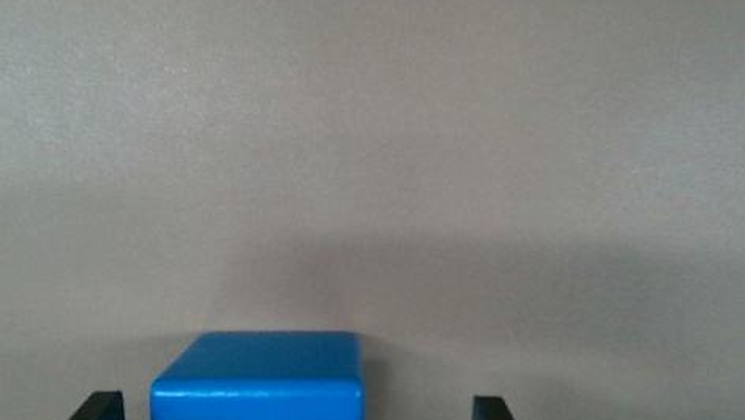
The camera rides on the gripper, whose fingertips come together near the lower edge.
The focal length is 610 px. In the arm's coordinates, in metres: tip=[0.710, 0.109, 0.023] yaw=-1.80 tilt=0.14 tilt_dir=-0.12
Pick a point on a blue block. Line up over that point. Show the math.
Blue block: at (258, 412)
Spot straight below the gripper: (304, 412)
Error right in the image ≈ -0.010 m
Error up in the image ≈ 0.007 m
Image right, in the arm's axes = (cos(yaw), sin(yaw)) = (cos(-1.80), sin(-1.80)) = (-0.227, -0.974)
Image up, in the arm's axes = (-sin(yaw), cos(yaw)) = (0.974, -0.227)
Move = error right × image right + error up × image up = -0.010 × (-0.227, -0.974) + 0.007 × (0.974, -0.227) = (0.009, 0.008) m
Target = tip + move = (0.710, 0.109) + (0.009, 0.008) = (0.719, 0.117) m
Length of the move = √(0.009² + 0.008²) = 0.012 m
Lined up to begin with (within 0.02 m)? 0.012 < 0.02, so yes
